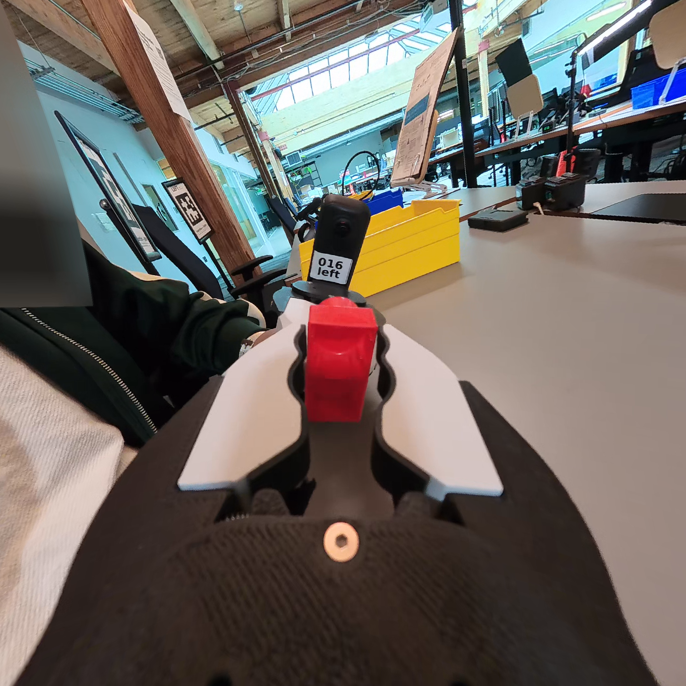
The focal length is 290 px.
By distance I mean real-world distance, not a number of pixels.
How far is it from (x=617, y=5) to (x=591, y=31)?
48.6cm

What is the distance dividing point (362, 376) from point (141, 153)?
6428 millimetres

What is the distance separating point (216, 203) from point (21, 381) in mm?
1772

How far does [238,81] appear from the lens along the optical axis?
4804 millimetres

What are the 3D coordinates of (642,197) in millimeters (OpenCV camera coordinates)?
(515, -250, 494)

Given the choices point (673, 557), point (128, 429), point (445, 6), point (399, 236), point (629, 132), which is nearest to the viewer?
point (673, 557)

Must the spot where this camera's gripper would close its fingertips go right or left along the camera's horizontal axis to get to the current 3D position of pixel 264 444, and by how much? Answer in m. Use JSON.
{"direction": "left", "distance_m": 0.019}

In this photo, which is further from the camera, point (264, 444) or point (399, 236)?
point (399, 236)

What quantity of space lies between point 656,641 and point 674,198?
2.011 ft

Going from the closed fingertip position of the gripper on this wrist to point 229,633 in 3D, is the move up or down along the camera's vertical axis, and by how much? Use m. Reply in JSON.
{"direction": "down", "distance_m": 0.048}

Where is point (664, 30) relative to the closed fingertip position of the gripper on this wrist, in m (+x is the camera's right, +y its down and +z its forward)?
(1.407, -1.362, 1.114)

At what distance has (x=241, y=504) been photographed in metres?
0.06

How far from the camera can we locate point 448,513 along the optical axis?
64 mm

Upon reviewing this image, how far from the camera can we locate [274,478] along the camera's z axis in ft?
0.22

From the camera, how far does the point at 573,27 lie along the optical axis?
15.462 ft

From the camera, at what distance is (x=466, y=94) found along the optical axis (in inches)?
52.14

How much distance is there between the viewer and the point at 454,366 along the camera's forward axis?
287mm

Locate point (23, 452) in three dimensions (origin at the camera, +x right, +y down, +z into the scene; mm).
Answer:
(-233, 80, 210)

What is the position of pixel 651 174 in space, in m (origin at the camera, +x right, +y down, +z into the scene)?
(1.901, -1.042, 1.776)

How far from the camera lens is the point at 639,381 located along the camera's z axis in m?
0.21

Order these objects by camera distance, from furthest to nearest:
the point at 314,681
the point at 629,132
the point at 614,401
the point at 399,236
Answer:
1. the point at 629,132
2. the point at 399,236
3. the point at 614,401
4. the point at 314,681

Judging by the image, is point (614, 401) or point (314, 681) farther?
point (614, 401)

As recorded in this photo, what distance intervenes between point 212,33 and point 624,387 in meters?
6.42

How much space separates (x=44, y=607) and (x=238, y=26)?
21.325 feet

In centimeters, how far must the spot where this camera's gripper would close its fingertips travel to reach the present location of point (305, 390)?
3.7

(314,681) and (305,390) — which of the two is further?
(305,390)

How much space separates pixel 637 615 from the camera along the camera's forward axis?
11.9cm
